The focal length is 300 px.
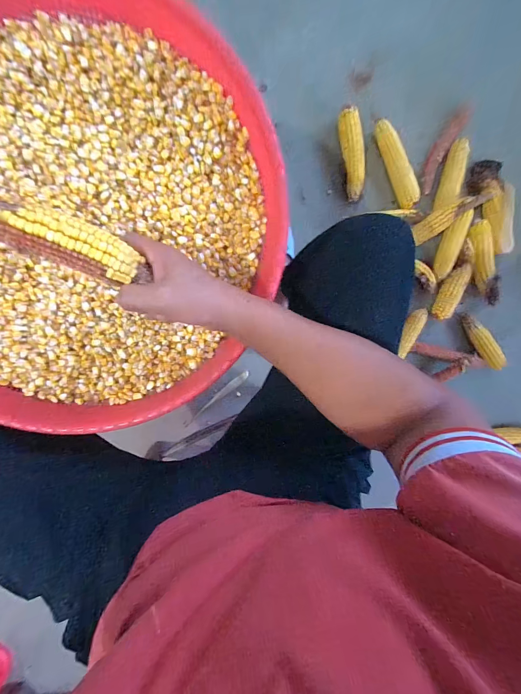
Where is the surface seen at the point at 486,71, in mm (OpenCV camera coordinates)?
(759, -927, 994)

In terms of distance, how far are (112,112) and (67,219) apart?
0.191 meters

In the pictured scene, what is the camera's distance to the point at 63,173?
1.098ft

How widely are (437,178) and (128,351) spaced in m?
0.839

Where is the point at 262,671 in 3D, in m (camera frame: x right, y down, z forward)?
(0.001, 0.159, 0.145)

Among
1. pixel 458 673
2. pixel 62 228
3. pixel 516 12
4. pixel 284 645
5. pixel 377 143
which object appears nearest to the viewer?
pixel 458 673

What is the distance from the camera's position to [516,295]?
44.75 inches

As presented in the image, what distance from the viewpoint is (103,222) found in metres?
0.341

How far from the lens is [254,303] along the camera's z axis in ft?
0.897

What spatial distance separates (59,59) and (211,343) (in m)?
0.346

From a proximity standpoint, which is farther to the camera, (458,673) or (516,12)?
(516,12)

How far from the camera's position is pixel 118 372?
0.357 m

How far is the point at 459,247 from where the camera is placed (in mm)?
752

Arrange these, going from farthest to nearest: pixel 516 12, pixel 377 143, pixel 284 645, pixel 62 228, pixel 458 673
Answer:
pixel 516 12
pixel 377 143
pixel 62 228
pixel 284 645
pixel 458 673

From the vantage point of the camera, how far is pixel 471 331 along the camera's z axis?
797 mm

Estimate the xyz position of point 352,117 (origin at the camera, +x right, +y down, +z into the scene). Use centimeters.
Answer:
(21.2, -52.7, 67.8)

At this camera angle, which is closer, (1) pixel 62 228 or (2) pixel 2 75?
(1) pixel 62 228

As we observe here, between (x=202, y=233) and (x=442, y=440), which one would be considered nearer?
(x=442, y=440)

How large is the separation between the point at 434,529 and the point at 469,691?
77 mm

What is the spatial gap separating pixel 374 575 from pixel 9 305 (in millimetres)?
441

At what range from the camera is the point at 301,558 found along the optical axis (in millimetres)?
212

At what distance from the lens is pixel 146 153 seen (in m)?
0.339

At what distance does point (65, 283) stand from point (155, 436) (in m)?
0.514
